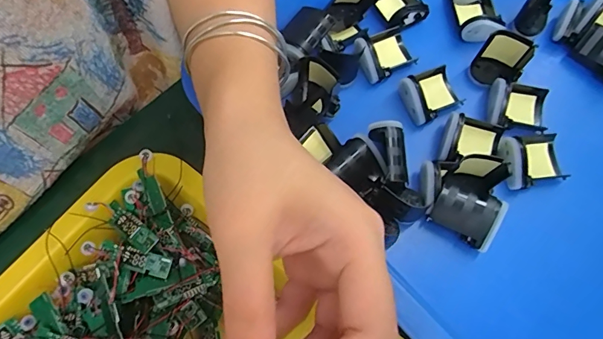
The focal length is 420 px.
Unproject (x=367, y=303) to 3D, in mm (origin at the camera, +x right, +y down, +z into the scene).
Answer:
(22, 44, 139)

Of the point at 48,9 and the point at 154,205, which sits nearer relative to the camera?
the point at 48,9

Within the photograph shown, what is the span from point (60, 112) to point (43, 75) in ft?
0.096

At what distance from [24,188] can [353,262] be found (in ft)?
0.731

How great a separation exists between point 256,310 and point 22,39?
17.7cm

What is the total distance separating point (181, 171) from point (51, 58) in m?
0.094

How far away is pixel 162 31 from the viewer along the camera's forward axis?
0.290 m

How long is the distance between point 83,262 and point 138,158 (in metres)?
0.071

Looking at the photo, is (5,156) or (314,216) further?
(5,156)

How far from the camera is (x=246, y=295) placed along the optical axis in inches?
5.73

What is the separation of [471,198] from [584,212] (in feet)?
0.322

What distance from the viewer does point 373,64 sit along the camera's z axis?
1.007 feet

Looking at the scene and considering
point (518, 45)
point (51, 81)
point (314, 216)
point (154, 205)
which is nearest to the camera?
point (314, 216)

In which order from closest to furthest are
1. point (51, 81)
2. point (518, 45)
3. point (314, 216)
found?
point (314, 216), point (51, 81), point (518, 45)

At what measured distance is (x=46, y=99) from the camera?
23.6cm

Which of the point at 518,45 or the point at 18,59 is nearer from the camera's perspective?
the point at 18,59

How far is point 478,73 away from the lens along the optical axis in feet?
1.051

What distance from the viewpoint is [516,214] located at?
308 mm

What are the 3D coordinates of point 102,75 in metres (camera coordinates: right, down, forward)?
(-0.126, -0.060, 0.266)

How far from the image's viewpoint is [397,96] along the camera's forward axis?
31.6cm

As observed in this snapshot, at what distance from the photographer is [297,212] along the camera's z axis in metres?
0.154

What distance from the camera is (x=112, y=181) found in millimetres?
261

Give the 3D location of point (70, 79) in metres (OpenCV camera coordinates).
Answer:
(-0.133, -0.052, 0.242)
